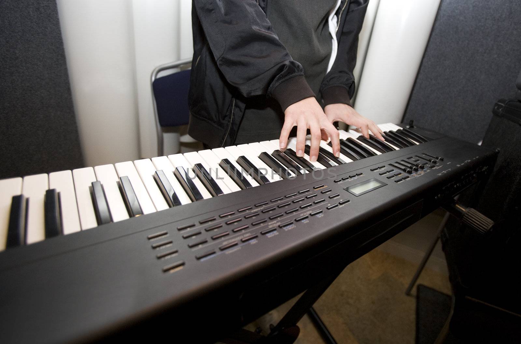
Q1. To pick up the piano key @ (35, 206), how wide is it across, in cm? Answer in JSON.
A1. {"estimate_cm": 2}

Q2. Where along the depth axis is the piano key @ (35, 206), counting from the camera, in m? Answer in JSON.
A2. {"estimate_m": 0.50}

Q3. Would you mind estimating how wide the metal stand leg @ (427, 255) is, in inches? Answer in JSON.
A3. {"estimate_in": 1}

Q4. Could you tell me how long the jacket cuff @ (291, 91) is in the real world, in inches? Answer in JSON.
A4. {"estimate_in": 4}

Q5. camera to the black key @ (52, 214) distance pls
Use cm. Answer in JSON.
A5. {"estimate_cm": 48}

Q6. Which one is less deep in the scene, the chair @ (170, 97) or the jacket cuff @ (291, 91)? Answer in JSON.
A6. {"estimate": "jacket cuff"}

